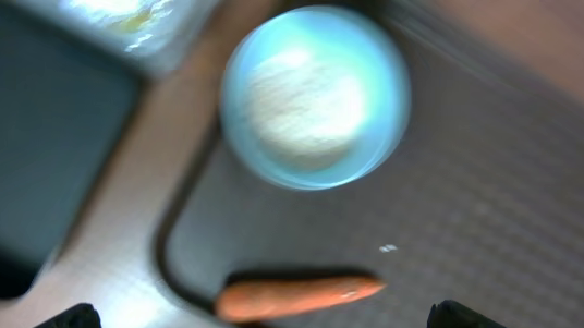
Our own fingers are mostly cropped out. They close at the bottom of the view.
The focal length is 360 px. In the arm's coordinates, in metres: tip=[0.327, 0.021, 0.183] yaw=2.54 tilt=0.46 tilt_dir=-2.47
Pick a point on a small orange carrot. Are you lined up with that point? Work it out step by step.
Small orange carrot: pixel (264, 299)
Where the gripper would land: (228, 235)
Offset right in the picture ≈ 0.026 m
Offset up in the picture ≈ -0.044 m
Picture right, in the arm's axes = (cos(yaw), sin(yaw)) = (cos(2.54), sin(2.54)) = (-0.824, 0.566)
Picture up, in the arm's axes = (-sin(yaw), cos(yaw)) = (-0.566, -0.824)
Move = offset right × picture right + offset up × picture up = 0.026 × (-0.824, 0.566) + (-0.044) × (-0.566, -0.824) = (0.003, 0.051) m
New position = tip + move = (0.327, 0.021) + (0.003, 0.051) = (0.330, 0.072) m
Length of the move = √(0.003² + 0.051²) = 0.051 m
Lined up (within 0.02 m)? 0.051 ≥ 0.02, so no
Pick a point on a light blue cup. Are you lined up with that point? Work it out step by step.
Light blue cup: pixel (327, 31)
Where the gripper would land: (228, 235)
Offset right in the picture ≈ 0.067 m
Offset up in the picture ≈ 0.149 m
Picture right, in the arm's axes = (cos(yaw), sin(yaw)) = (cos(2.54), sin(2.54)) = (-0.824, 0.566)
Picture up, in the arm's axes = (-sin(yaw), cos(yaw)) = (-0.566, -0.824)
Move = offset right × picture right + offset up × picture up = 0.067 × (-0.824, 0.566) + 0.149 × (-0.566, -0.824) = (-0.140, -0.085) m
New position = tip + move = (0.327, 0.021) + (-0.140, -0.085) = (0.187, -0.064) m
Length of the move = √((-0.140)² + (-0.085)²) = 0.164 m
Lined up (within 0.02 m)? 0.164 ≥ 0.02, so no
